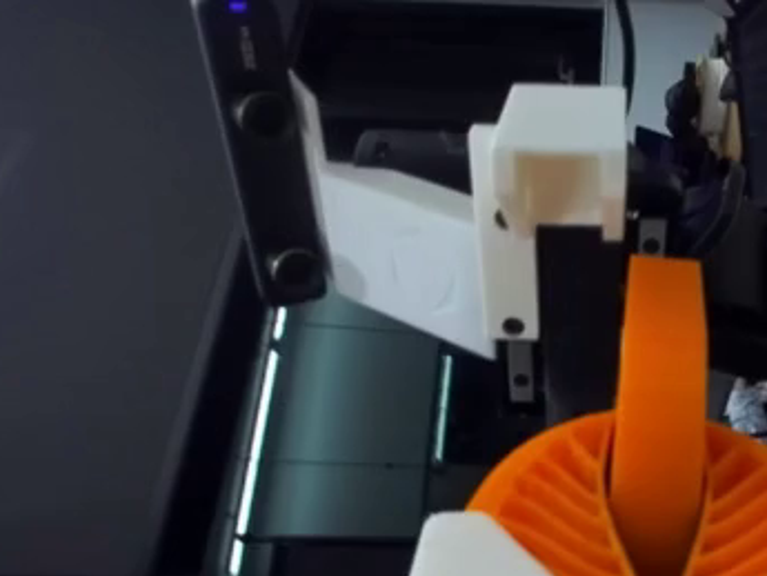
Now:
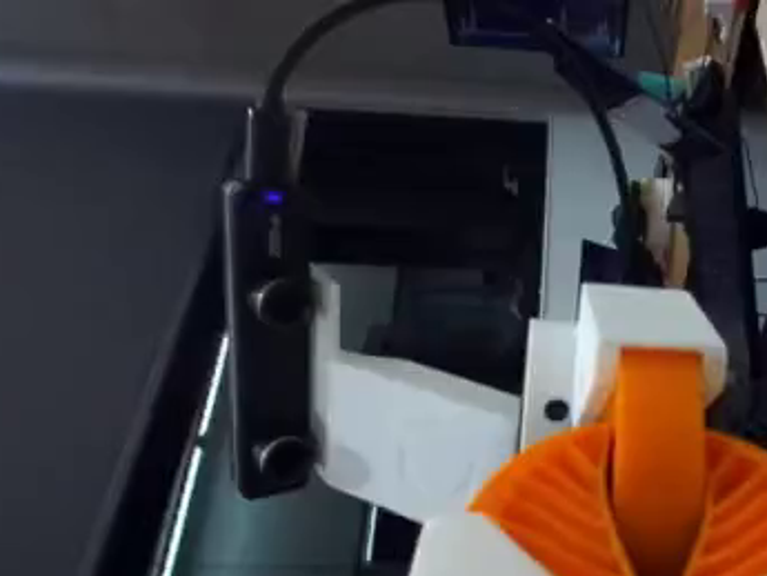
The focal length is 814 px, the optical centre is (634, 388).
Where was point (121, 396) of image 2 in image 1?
[194, 293]
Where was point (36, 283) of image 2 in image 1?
[110, 184]
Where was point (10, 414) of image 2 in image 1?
[94, 310]
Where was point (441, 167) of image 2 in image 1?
[495, 60]
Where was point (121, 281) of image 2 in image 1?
[188, 181]
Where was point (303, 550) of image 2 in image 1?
[374, 444]
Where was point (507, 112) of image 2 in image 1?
out of view
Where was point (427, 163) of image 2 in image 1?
[481, 56]
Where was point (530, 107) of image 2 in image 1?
out of view
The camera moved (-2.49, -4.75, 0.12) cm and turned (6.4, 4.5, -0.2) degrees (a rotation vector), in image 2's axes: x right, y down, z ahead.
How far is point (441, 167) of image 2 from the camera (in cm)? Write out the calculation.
Same point in image 1: (495, 60)
Lens distortion: small
With the camera's turn undone = (495, 60) rotated by (-6.4, -4.5, 0.2) degrees = (436, 157)
Shift in y = 157 - 167 = -10 px
Pixels from centre = 157 - 388 = -231 px
Depth = (focal length * move down - pixels from centre * move ahead) / shift = (814 * (-4.75) - (-231) * 0.12) / (-10) = (-3866.5 - (-27.72)) / (-10) = -3838.78 / (-10) = 383.9 cm
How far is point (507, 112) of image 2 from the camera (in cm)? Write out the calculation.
Same point in image 1: out of view, so can't triangulate
Depth: about 408.6 cm
